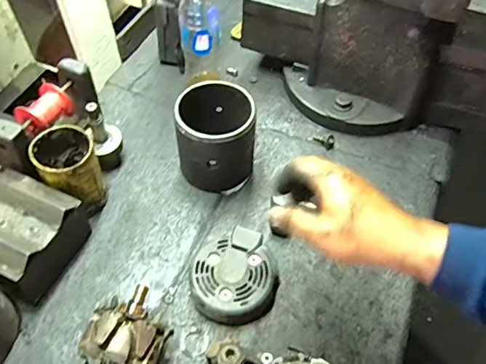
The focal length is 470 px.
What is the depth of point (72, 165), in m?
0.594
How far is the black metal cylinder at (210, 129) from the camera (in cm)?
66.8
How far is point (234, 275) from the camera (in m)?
0.573
